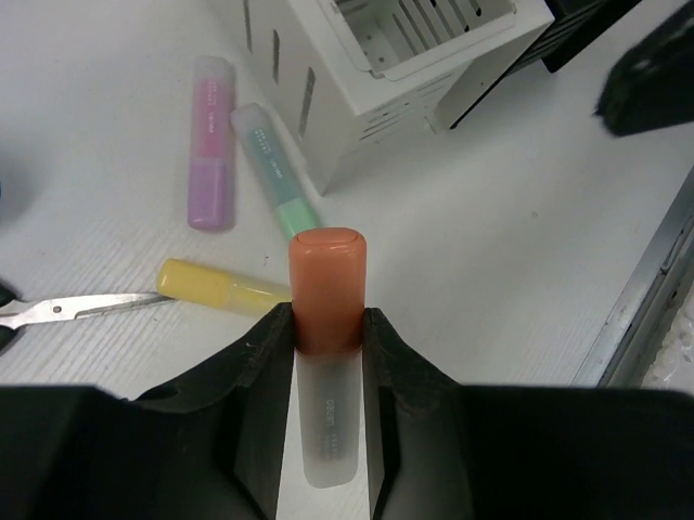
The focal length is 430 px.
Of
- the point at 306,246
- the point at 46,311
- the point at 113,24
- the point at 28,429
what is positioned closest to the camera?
the point at 28,429

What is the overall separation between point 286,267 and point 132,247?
10.0cm

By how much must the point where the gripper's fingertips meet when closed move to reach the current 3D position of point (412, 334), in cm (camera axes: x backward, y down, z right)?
(-14.7, 3.0, 5.4)

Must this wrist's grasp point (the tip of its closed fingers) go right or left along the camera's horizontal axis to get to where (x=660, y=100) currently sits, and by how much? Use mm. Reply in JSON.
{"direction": "right", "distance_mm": 49}

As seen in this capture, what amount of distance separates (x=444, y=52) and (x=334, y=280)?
117 mm

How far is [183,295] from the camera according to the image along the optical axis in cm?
26.1

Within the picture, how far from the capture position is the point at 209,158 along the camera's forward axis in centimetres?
27.1

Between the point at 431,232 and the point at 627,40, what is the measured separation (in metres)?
0.241

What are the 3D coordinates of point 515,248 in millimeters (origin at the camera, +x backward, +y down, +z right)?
(-315, -13, 129)

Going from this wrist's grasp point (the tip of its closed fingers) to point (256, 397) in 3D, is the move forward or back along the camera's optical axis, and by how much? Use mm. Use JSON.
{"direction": "back", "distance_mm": 69}

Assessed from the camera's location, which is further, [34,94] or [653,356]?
[653,356]

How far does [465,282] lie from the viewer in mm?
306

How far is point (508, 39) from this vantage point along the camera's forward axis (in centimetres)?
18.3

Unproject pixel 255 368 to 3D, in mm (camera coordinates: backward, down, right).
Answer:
(-89, 21, -18)

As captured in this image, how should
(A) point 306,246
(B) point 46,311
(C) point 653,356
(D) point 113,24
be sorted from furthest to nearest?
(C) point 653,356, (D) point 113,24, (B) point 46,311, (A) point 306,246

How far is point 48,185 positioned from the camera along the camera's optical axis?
269 mm

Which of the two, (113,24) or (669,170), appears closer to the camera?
(113,24)

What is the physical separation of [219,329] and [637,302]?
314 millimetres

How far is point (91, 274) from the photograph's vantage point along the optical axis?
268 millimetres

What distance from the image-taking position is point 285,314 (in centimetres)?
13.1

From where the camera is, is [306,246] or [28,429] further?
[306,246]

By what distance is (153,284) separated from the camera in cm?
27.3

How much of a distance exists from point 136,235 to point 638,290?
14.62 inches

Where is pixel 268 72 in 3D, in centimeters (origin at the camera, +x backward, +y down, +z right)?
(-24.9, -11.5, -4.4)

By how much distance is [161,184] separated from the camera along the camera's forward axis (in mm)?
280

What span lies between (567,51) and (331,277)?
296 mm

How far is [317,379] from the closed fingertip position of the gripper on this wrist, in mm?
23
